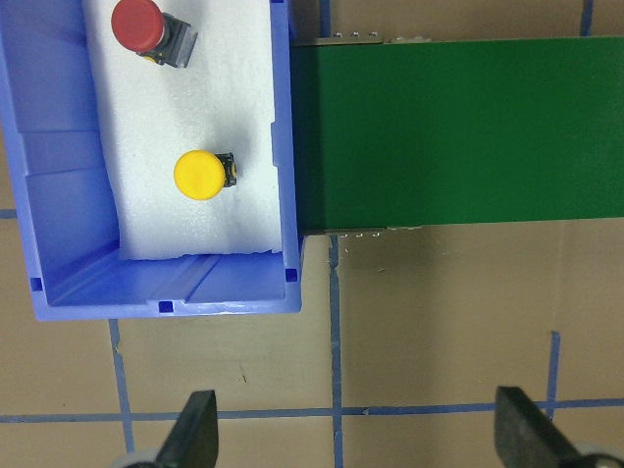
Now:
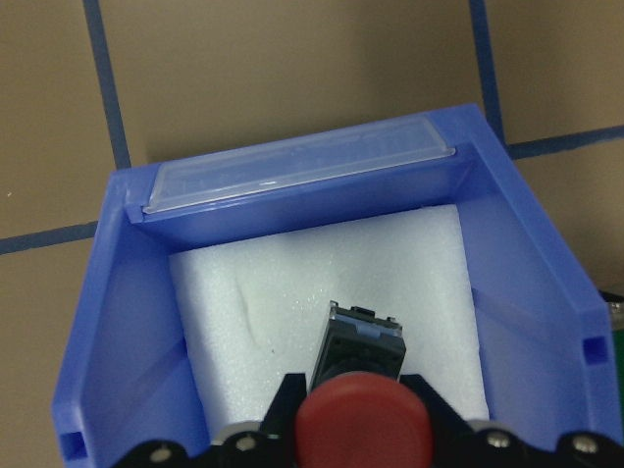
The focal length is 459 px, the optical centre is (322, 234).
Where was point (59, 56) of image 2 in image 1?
out of view
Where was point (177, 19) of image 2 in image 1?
out of view
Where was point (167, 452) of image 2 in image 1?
on the gripper
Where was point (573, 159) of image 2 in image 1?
out of view
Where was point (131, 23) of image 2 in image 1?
out of view
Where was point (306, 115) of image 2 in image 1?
out of view
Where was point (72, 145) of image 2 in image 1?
out of view
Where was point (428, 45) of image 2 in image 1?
out of view
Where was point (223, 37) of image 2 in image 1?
out of view
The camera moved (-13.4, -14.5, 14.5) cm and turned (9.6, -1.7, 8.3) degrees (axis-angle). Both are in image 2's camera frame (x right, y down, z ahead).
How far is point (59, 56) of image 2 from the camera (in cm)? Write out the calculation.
Match in image 1: out of view, so can't triangulate
Depth ≈ 28.8 cm
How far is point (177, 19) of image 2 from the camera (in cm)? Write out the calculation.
Match in image 1: out of view, so can't triangulate
Depth ≈ 28.6 cm
